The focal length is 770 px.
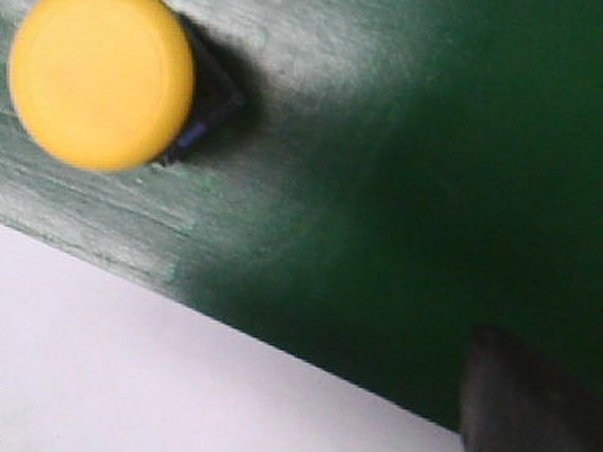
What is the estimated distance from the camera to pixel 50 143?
0.159 meters

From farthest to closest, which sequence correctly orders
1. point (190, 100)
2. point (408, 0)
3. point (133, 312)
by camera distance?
point (133, 312)
point (408, 0)
point (190, 100)

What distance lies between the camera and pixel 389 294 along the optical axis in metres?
0.228

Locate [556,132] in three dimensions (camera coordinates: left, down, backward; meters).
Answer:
(-0.069, -0.026, -0.220)

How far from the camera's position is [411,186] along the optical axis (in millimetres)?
223

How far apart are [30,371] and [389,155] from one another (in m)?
0.181

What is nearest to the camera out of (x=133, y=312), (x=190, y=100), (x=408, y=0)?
(x=190, y=100)

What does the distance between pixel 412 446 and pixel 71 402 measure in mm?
136

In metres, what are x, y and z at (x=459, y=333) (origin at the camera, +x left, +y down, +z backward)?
(-0.045, 0.031, -0.229)

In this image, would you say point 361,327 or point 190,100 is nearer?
point 190,100

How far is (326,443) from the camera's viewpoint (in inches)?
12.19

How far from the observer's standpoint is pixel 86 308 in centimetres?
30.6

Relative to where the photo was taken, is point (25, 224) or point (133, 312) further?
point (133, 312)

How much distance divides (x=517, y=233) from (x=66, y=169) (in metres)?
0.132

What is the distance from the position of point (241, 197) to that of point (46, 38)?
0.085 meters

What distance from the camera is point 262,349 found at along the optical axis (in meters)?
0.306

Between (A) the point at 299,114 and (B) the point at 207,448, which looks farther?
(B) the point at 207,448

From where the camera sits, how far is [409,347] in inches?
9.06

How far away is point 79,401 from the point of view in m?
0.312

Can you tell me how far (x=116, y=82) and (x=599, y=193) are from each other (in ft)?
0.452

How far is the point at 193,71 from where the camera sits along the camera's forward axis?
161 mm

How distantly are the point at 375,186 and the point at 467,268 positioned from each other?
0.035 metres

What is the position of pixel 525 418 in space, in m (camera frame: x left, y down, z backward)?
(-0.027, 0.023, -0.099)
